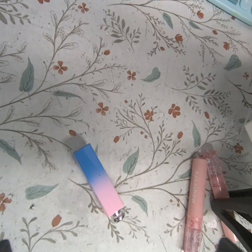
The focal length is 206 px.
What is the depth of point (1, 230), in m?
0.19
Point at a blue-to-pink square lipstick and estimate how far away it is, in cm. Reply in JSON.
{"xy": [98, 182], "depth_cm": 20.1}
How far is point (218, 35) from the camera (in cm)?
29.1
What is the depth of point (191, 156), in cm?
25.5
